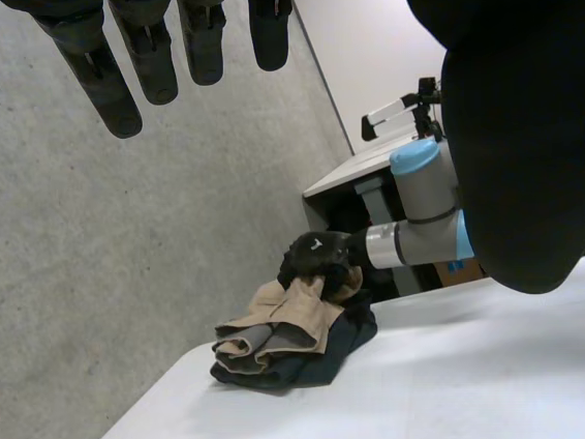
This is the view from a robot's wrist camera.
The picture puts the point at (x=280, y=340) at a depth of 566 millimeters.
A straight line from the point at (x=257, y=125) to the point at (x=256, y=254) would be 568 millimeters long.
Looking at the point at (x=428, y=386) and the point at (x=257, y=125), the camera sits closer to the point at (x=428, y=386).
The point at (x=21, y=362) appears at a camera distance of 612 millimeters.
